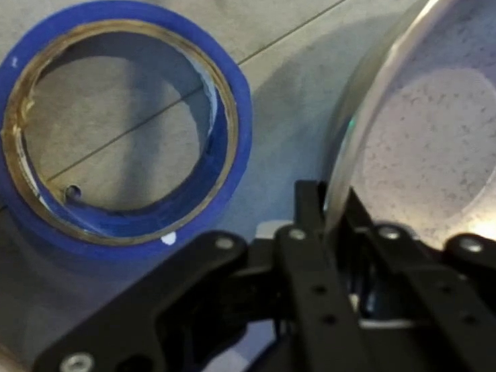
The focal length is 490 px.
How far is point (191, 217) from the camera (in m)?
0.199
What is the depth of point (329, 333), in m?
0.084
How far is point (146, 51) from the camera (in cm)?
19.3
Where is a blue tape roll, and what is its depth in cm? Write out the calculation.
Position in the image: (83, 227)
Opposite edges: (114, 1), (114, 255)
Apparent size = 255 − 1 = 254 px
Actual size ≈ 9.5 cm
Depth = focal length × actual size ÷ apparent size = 490 × 9.5 ÷ 254 = 18.3 cm
